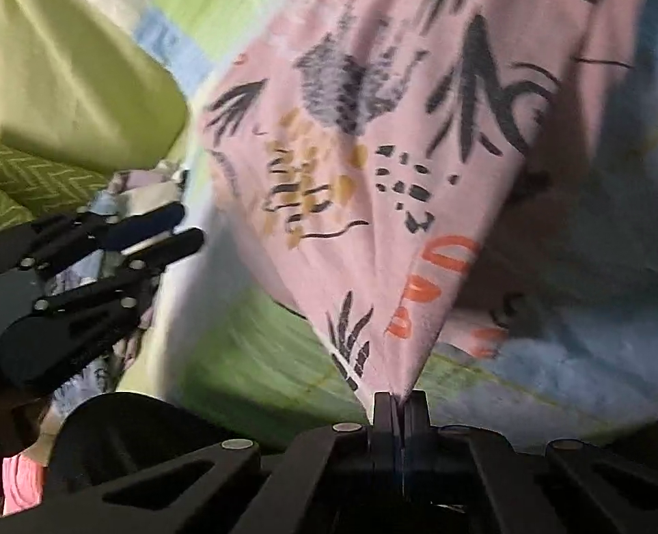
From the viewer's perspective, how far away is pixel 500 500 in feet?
0.216

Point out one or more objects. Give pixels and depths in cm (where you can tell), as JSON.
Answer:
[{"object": "green pillow", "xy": [61, 89], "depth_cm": 74.6}, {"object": "pink garment", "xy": [404, 102]}]

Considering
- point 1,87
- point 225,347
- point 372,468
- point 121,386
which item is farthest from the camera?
point 1,87

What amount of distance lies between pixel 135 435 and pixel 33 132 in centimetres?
76.9

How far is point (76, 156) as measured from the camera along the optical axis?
842 millimetres

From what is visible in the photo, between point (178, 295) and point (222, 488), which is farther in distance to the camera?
point (178, 295)

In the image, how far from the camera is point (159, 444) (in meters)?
0.265

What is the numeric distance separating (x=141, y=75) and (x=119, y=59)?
0.158ft

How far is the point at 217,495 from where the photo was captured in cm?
7.0

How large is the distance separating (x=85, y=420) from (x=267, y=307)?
13.3 centimetres

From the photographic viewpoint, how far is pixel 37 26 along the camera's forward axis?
0.648 metres

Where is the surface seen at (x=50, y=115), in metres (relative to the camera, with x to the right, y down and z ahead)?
(-0.495, -0.269, 0.779)

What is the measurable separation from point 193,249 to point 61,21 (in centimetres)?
56.4

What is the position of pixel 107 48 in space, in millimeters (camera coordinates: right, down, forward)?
(-356, -344, 702)

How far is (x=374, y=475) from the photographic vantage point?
0.294 feet

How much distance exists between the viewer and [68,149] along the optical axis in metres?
0.831

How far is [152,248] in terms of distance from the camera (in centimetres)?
34.5

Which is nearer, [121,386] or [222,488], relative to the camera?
[222,488]
